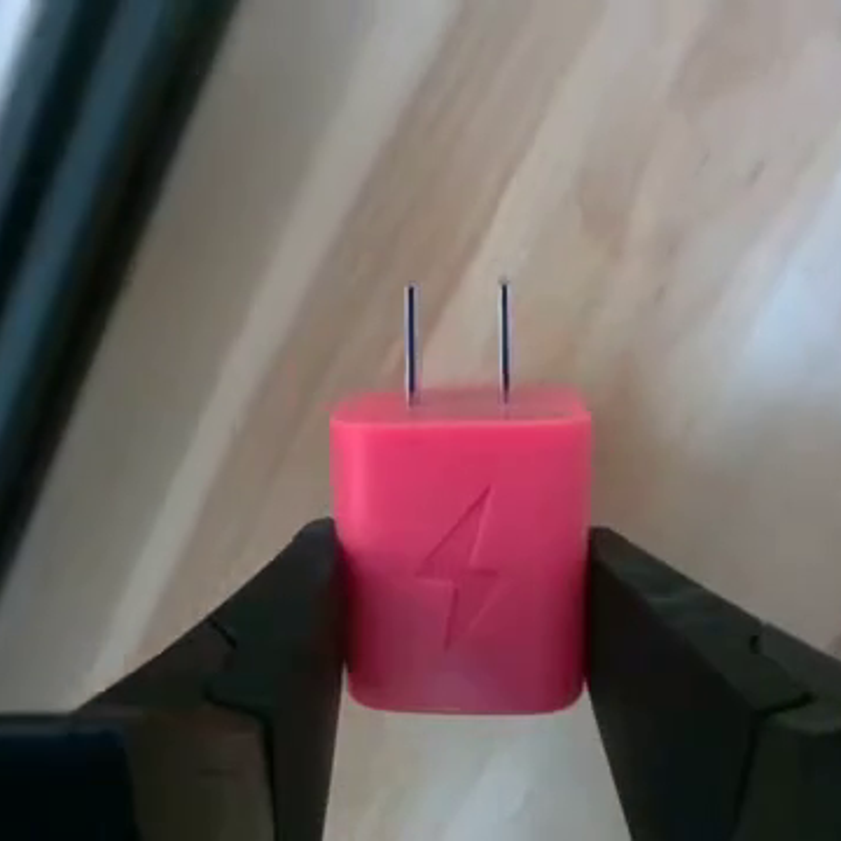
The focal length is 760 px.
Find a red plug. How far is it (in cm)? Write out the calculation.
Position in the image: (461, 550)
Edges: (332, 496), (589, 496)
Size in pixels = 589 - 332 = 257 px
True size ≈ 3.1 cm
Distance from the camera = focal length · true size / size in pixels = 760 · 3.1 / 257 = 9.2 cm
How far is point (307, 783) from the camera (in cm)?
7.5
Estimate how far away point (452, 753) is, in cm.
13.7
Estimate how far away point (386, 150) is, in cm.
12.3
